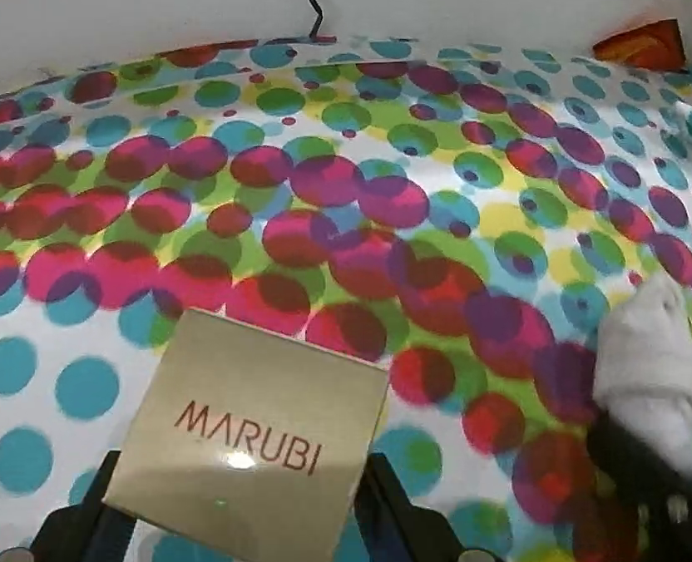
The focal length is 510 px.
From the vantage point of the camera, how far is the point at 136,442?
0.084m

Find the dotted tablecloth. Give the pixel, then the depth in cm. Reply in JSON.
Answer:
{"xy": [338, 218], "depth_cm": 20.8}

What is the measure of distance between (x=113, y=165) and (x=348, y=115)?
116 millimetres

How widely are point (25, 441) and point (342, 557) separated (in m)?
0.113

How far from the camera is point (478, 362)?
17.8 cm

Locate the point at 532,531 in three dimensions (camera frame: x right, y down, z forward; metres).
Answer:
(0.065, 0.079, 0.145)

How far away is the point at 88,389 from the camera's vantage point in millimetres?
157

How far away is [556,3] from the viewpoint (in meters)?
0.286

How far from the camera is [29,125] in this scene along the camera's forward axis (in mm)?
232

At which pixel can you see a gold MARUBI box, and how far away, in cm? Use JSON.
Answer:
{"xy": [254, 446], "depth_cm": 8.7}

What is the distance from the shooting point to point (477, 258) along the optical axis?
20.3 centimetres

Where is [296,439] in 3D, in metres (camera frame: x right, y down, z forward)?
(-0.008, 0.028, 0.088)

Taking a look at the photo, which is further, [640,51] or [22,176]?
[640,51]

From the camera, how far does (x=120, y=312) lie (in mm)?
174

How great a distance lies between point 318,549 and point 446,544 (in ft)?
0.073

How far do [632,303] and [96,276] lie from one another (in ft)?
0.650

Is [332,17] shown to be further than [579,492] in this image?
Yes

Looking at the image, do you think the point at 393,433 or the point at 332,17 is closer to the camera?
the point at 393,433

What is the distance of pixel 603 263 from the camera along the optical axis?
211 millimetres
